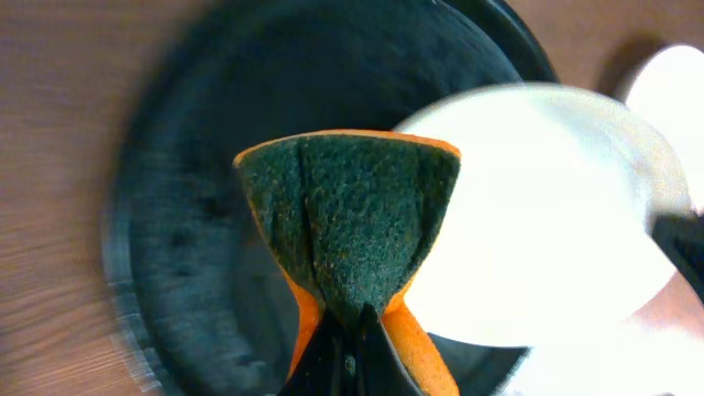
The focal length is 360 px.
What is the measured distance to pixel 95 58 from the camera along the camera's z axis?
188mm

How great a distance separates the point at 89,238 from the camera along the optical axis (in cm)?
19.4

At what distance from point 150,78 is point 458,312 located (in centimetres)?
24.1

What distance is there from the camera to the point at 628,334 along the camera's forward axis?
418 mm

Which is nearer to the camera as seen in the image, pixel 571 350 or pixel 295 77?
pixel 295 77

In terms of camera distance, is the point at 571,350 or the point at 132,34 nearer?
the point at 132,34

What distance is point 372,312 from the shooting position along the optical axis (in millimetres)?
87

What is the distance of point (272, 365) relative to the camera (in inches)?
9.51

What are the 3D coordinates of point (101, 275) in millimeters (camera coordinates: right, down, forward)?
(-141, 43, 198)

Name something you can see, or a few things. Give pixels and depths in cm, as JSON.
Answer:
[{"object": "plate", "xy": [550, 209], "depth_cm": 22.3}]

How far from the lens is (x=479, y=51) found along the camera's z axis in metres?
0.284

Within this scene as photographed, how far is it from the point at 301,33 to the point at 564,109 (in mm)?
160

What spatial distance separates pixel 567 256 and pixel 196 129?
247 millimetres

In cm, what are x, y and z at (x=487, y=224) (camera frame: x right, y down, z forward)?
(8.7, 1.7, 23.2)

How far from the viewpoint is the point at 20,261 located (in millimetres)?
184

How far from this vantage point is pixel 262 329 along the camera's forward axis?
0.236 metres

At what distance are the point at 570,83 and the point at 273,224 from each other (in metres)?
0.353

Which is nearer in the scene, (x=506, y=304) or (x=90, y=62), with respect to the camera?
(x=90, y=62)
